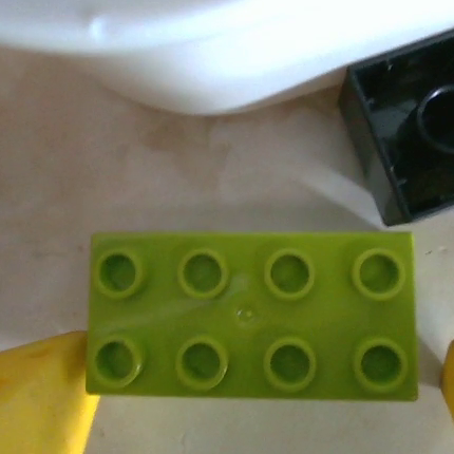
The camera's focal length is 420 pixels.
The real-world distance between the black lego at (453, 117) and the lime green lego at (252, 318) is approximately 0.054 m.
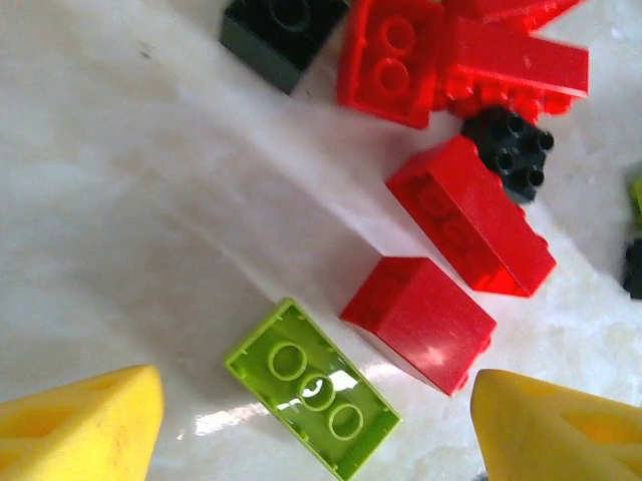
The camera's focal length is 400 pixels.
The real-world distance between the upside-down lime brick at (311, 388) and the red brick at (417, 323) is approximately 0.045 m.
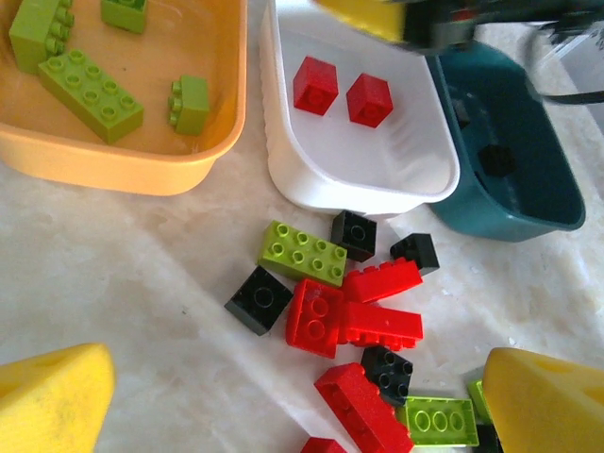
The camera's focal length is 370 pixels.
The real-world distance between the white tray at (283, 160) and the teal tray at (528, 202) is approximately 0.317 m.
